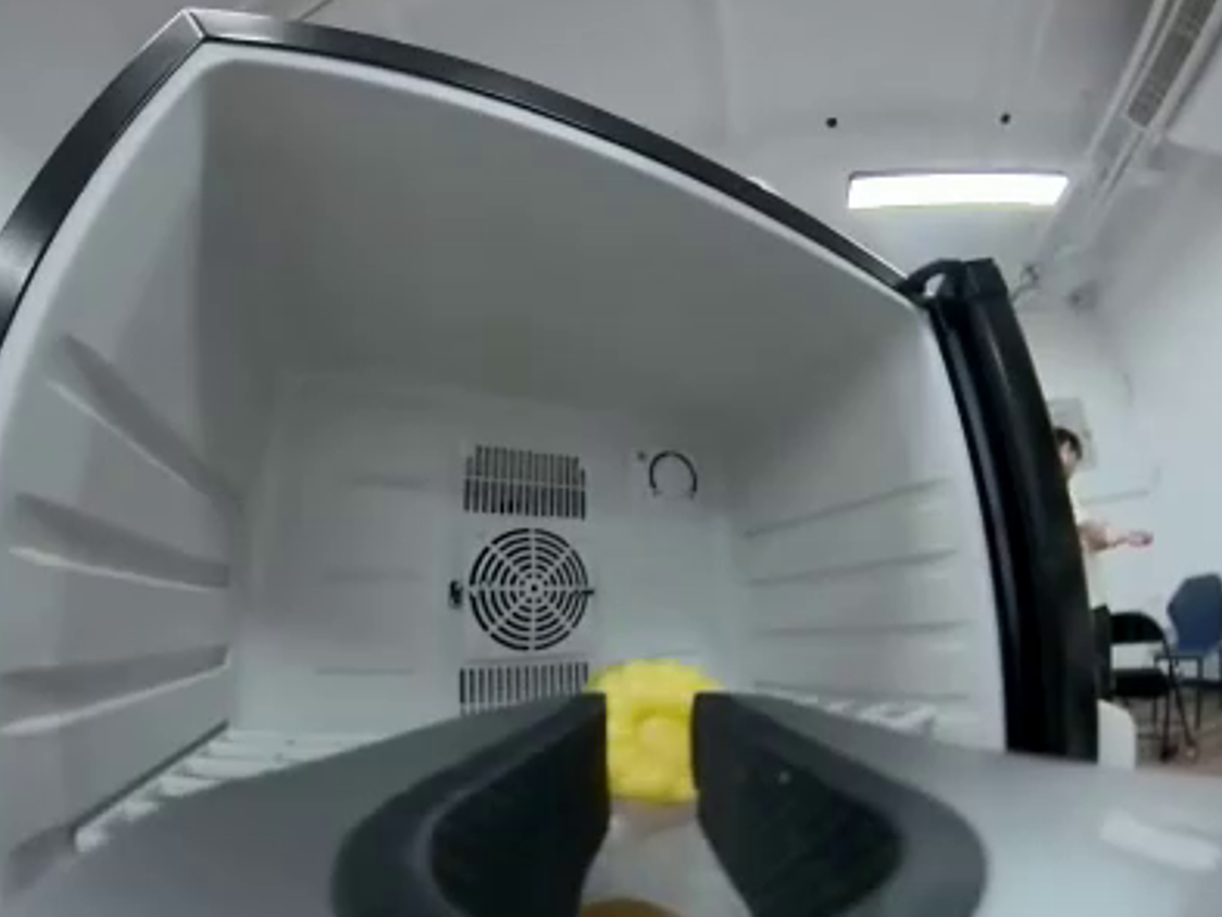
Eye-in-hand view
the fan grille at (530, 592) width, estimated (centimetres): 8
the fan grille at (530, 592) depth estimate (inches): 12
